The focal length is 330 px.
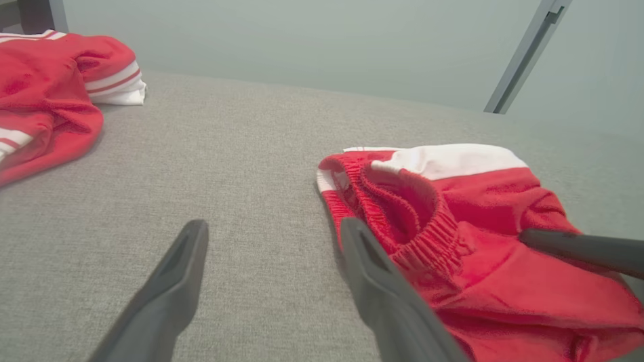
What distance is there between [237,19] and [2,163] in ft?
1.854

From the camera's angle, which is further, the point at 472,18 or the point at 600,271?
the point at 472,18

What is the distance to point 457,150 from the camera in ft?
0.865

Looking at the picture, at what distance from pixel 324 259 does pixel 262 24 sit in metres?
0.600

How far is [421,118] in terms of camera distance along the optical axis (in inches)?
16.86

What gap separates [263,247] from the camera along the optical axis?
208 millimetres

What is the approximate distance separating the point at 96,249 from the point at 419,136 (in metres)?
0.318

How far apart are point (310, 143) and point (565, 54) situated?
0.780 m

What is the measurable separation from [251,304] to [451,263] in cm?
11.2

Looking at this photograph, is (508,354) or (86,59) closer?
(508,354)

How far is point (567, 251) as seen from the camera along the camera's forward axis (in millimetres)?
228

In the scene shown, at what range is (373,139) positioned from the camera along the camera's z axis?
345 millimetres

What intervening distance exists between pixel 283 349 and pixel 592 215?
31.0cm

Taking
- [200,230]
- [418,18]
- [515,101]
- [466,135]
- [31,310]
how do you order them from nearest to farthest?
[200,230] < [31,310] < [466,135] < [418,18] < [515,101]

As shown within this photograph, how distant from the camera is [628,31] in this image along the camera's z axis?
31.01 inches

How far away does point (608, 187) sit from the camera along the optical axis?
0.382 m

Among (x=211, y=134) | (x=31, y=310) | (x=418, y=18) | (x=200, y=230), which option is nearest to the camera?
(x=200, y=230)

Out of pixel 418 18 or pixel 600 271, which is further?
pixel 418 18

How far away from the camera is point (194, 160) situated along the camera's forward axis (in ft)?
0.850

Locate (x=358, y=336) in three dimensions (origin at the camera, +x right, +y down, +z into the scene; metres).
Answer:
(0.019, 0.084, 0.183)

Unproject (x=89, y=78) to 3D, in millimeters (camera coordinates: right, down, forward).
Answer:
(-196, -87, 261)

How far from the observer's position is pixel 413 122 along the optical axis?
41.4 centimetres

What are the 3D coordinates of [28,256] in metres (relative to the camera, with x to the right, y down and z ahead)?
(-0.164, 0.043, 0.166)
